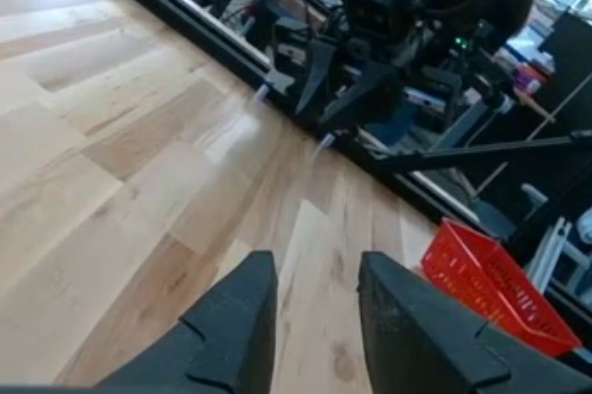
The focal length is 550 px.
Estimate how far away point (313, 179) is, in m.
0.615
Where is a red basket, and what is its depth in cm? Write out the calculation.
Position in the image: (470, 267)
Opposite edges: (432, 242), (573, 333)
Size in pixels = √((573 - 432)² + (333 - 242)²) = 168 px
Actual size ≈ 16.7 cm
Depth = focal length × actual size / size in pixels = 550 × 16.7 / 168 = 54.7 cm
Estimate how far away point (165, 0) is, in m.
0.739
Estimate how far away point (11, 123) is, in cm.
36.3
